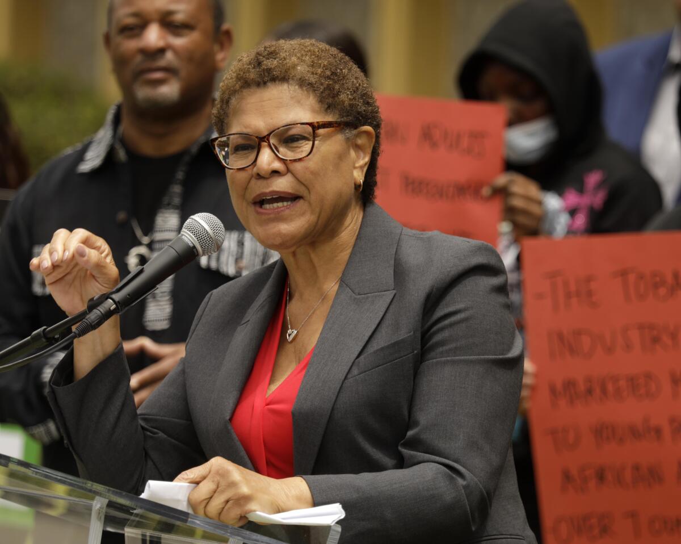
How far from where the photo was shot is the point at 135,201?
7.15 metres

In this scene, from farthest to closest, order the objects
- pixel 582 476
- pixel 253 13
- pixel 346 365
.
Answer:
1. pixel 253 13
2. pixel 582 476
3. pixel 346 365

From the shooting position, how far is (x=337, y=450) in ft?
14.5

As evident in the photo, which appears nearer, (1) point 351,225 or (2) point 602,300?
(1) point 351,225

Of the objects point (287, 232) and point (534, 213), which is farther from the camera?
point (534, 213)

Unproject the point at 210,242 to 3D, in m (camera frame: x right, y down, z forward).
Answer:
(-0.26, -0.06, 4.41)

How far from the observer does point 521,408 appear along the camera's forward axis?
728 cm

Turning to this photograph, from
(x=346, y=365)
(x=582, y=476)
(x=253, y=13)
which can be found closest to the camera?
(x=346, y=365)

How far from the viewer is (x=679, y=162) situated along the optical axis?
938cm

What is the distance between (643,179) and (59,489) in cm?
488

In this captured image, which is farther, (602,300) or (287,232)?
(602,300)

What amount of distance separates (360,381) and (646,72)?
6321mm

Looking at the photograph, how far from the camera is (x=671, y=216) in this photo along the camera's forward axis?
752 centimetres

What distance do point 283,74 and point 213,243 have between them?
1.51 ft

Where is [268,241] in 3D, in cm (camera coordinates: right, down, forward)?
(-16, -7, 476)

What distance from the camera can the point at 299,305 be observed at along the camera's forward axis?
16.6 feet

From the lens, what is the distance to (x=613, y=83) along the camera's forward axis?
1088cm

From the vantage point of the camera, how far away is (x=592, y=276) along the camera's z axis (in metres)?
7.09

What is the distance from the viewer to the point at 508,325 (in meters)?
4.49

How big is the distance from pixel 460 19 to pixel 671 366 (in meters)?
16.2

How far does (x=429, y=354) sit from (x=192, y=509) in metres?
0.66

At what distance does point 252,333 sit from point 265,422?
0.44 meters

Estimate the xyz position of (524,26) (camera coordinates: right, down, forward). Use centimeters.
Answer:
(75, -99, 875)
